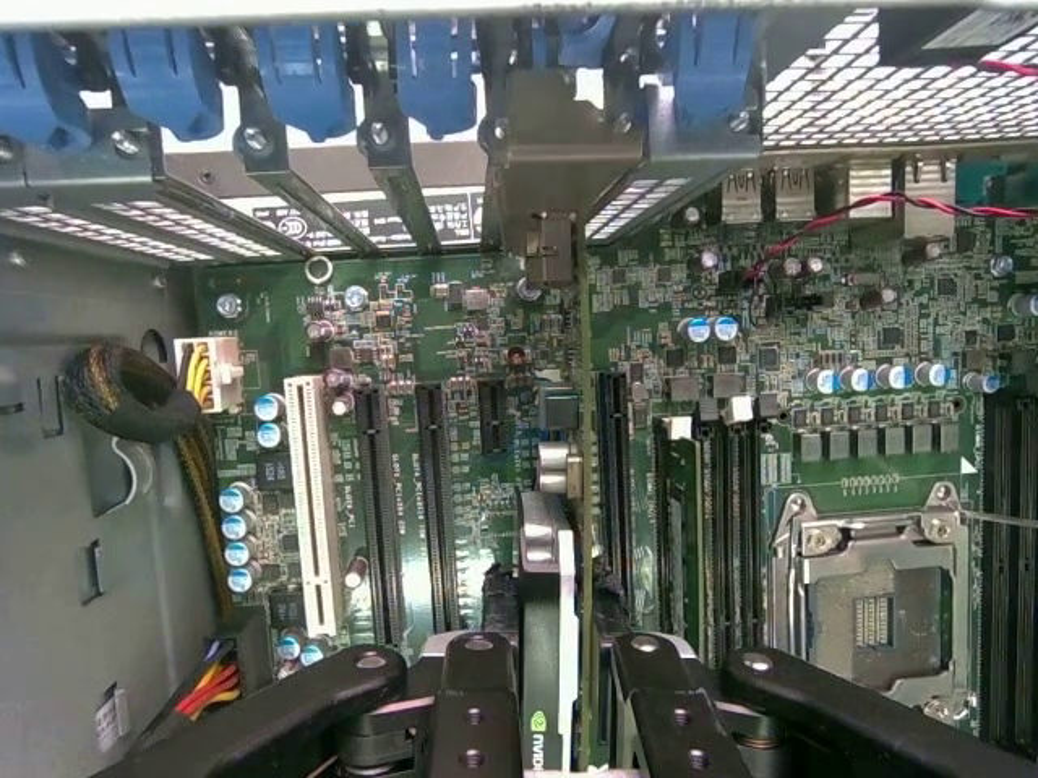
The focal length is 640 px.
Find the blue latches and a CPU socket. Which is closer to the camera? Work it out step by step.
Blue latches: pixel (414, 73), depth ≈ 9.5 cm
CPU socket: pixel (868, 608), depth ≈ 23.5 cm
Depths: 9.5 < 23.5
Closer to the camera: blue latches
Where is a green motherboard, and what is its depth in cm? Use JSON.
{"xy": [438, 324], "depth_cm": 21.9}
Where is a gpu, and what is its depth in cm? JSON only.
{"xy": [549, 559], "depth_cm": 13.8}
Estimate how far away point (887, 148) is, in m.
0.19
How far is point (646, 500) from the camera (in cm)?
22.7
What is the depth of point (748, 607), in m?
0.23
